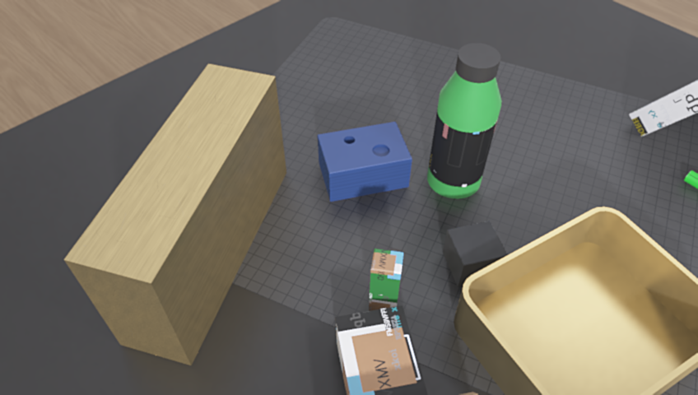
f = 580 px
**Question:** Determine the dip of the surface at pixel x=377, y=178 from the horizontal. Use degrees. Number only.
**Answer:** 90

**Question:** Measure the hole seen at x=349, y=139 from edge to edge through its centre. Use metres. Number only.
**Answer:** 0.010

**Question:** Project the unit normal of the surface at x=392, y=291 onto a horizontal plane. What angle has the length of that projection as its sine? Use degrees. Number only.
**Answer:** 90

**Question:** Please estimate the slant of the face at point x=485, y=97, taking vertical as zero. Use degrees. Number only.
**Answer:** 22

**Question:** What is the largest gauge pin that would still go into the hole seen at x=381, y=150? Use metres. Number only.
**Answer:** 0.015

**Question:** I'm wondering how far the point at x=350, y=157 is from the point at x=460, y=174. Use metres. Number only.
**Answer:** 0.091

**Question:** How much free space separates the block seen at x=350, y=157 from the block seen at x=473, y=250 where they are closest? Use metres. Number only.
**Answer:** 0.072

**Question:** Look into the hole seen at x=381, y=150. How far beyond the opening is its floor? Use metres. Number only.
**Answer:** 0.003

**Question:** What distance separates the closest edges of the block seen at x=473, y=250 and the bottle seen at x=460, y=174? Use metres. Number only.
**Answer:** 0.049

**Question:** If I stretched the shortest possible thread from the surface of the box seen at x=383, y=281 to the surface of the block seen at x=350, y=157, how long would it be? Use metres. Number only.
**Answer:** 0.095

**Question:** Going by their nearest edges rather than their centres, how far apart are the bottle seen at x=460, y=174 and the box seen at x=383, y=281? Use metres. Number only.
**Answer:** 0.109

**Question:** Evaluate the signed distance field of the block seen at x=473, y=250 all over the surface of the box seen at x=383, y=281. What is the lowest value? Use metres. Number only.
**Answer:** 0.046

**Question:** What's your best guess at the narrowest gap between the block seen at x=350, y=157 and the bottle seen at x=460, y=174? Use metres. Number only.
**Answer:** 0.018

